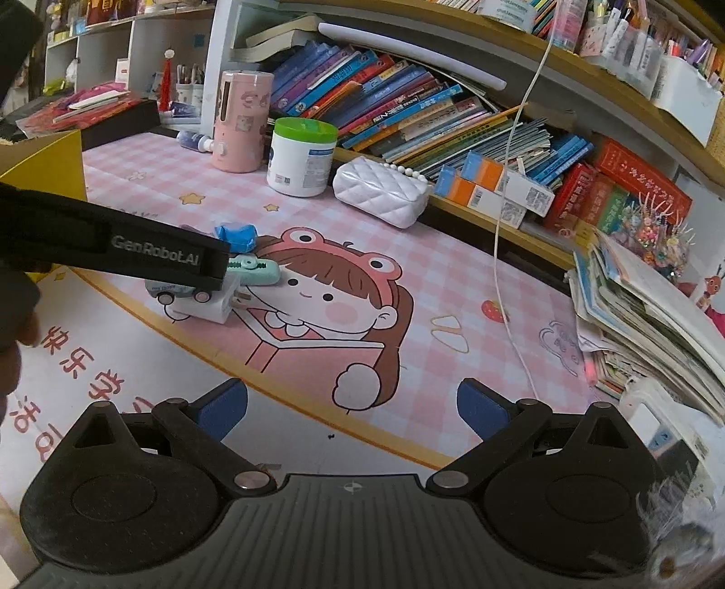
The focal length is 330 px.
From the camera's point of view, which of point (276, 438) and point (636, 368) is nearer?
point (276, 438)

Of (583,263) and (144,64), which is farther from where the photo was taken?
(144,64)

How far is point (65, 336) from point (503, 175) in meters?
0.551

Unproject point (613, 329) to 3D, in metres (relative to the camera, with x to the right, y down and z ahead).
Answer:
(0.265, 0.029, 0.264)

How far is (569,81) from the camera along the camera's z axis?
0.367 m

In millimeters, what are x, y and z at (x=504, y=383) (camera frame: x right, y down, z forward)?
(140, 76, 279)

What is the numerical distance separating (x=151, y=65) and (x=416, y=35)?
28.80 inches

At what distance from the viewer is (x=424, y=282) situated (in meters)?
0.369

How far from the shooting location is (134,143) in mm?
534

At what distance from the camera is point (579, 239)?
50.2 cm

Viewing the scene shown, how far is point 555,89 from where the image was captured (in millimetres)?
422

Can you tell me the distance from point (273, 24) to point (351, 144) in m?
0.337

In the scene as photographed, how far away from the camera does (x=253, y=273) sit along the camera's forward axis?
29.3 cm

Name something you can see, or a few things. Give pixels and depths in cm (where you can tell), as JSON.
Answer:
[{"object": "charger block", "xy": [210, 307], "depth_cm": 24.2}, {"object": "truck", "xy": [174, 290]}]

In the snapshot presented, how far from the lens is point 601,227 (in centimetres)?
48.7

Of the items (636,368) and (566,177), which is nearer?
(636,368)

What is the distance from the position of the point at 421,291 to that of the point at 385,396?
14.6cm

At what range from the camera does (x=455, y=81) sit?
433 mm
